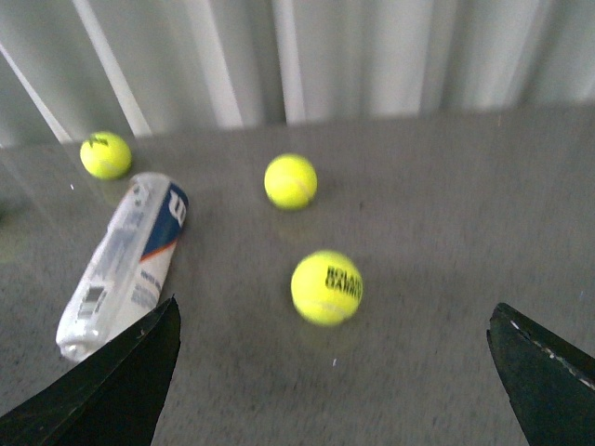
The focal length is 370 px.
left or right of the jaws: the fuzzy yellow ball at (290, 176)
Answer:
Should be left.
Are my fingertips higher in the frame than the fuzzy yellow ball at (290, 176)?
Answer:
No.
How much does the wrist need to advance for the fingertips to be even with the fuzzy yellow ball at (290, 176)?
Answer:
13.3in.
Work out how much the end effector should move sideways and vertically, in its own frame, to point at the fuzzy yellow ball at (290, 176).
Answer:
Move 0.7in left and 3.9in down.
